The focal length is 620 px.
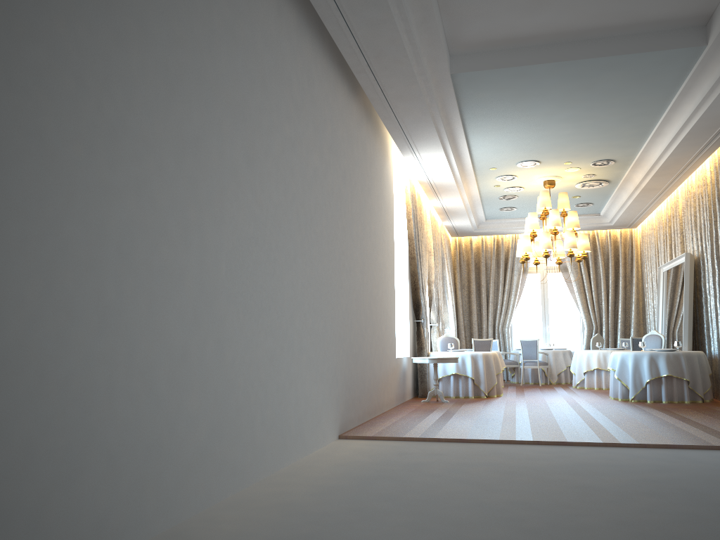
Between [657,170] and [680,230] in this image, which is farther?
[680,230]

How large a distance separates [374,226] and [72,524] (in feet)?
21.7

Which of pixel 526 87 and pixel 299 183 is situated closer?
pixel 299 183

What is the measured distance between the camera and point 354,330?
7.58 m

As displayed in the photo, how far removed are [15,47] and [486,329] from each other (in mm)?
15871

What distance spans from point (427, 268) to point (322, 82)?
6988mm

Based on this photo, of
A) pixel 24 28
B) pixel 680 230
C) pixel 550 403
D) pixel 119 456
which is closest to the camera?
pixel 24 28

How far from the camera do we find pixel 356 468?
5121 millimetres

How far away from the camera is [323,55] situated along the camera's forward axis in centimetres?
676

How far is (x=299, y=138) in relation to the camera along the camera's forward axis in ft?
19.3

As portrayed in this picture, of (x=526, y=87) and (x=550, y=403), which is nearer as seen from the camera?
(x=526, y=87)

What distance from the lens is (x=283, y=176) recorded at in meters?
5.42

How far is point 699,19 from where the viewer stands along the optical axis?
22.9 feet

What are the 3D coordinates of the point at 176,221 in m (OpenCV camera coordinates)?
(-1.08, -0.29, 3.65)

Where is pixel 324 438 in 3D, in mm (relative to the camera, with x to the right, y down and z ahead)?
(-357, 1694, 6273)

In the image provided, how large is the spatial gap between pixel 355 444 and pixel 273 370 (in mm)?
1810

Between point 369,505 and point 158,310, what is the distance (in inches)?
70.6

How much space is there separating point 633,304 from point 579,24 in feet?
36.9

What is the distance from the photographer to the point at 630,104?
8.80 meters

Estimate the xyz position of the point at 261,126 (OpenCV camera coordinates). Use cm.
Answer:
(-78, -114, 498)

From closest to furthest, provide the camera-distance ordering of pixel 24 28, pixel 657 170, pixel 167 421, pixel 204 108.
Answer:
pixel 24 28, pixel 167 421, pixel 204 108, pixel 657 170

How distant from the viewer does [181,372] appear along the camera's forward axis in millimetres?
3651

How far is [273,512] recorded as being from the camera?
3.79 m
